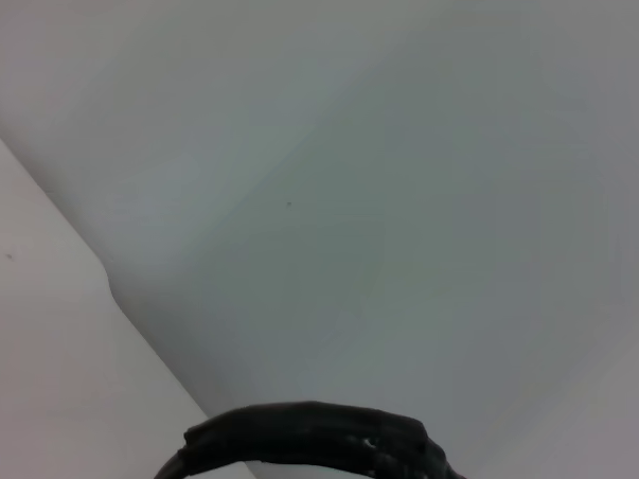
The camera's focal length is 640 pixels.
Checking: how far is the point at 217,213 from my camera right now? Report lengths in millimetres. 538 mm
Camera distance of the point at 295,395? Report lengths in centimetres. 50.2 cm
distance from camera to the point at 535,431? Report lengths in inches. 17.4 in
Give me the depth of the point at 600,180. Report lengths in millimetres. 439 mm
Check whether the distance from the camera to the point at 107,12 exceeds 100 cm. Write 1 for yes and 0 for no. 0
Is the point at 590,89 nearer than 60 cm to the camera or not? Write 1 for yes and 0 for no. 1
